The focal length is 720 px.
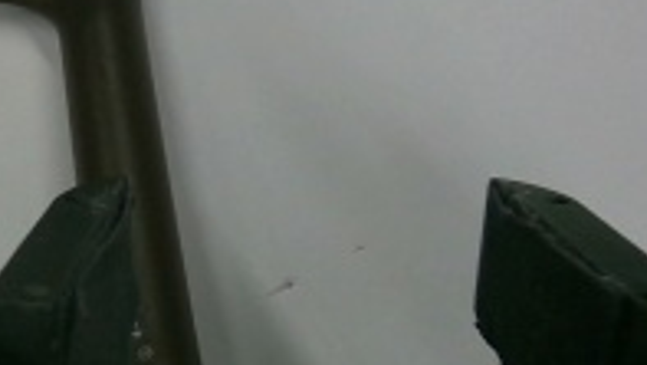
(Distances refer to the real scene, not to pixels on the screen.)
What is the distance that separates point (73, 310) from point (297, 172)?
9.7cm

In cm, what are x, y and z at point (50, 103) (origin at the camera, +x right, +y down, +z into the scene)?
(-6.2, -1.8, 15.7)

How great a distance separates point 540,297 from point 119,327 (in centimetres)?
5.0

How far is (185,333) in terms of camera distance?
0.445 ft

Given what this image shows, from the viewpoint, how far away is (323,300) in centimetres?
15.4

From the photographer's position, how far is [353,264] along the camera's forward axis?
0.158 metres

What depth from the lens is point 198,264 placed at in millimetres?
152

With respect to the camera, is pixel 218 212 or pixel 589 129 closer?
pixel 218 212

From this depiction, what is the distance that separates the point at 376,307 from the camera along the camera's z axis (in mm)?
156

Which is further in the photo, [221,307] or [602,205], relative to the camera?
[602,205]

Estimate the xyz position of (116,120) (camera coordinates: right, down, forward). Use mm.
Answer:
(-44, -13, 147)

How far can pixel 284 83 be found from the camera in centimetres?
16.9

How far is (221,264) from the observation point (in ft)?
0.500

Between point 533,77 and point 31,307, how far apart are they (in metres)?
0.145

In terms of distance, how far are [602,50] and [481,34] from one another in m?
0.031

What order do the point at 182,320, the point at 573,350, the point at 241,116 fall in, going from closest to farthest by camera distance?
the point at 573,350, the point at 182,320, the point at 241,116

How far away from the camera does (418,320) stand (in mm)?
156

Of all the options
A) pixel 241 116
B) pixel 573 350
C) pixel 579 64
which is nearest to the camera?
pixel 573 350

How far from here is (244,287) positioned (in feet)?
0.498

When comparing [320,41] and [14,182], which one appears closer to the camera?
[14,182]

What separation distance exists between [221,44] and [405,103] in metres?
0.046

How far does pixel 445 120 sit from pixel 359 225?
0.034 m

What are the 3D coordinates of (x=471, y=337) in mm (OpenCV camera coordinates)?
(31, 33, 157)
